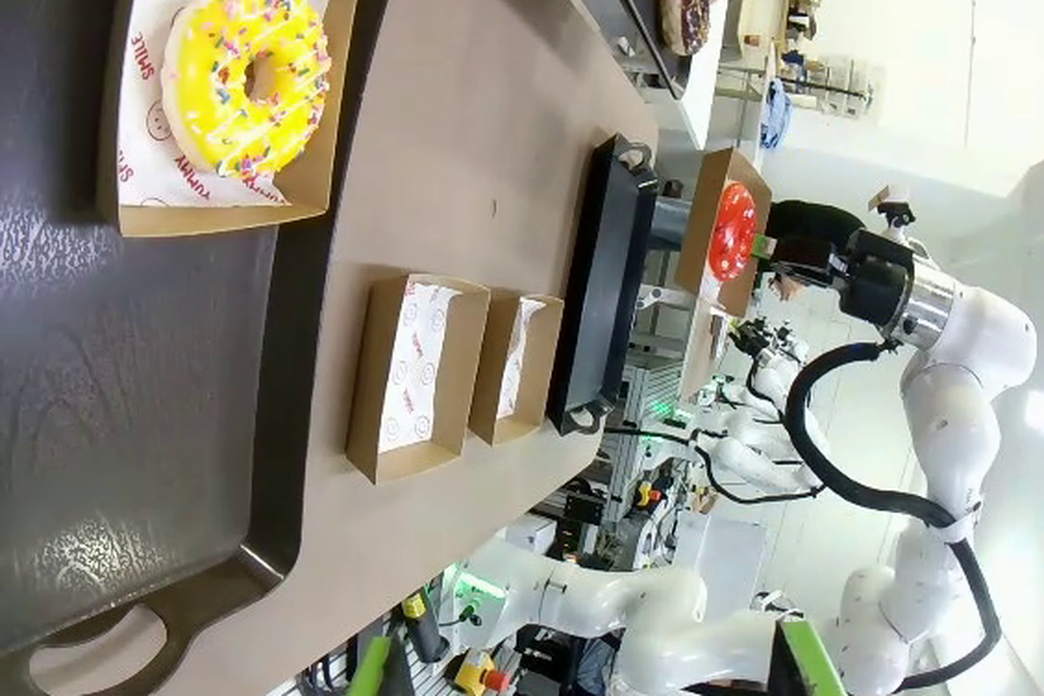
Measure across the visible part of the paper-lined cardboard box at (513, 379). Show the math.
Real size ≈ 15.1 cm
Opposite edges: (502, 441), (528, 295)
Apparent size = √((528 - 502)² + (441 - 295)²) = 148 px
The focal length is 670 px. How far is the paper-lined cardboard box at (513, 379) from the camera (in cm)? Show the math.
Depth = focal length × real size / apparent size = 670 × 15.1 / 148 = 68.4 cm
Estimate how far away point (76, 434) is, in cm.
22.6
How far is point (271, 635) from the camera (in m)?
0.39
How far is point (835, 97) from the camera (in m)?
4.24
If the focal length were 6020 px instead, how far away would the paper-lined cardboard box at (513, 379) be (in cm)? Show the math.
Depth = focal length × real size / apparent size = 6020 × 15.1 / 148 = 614.2 cm
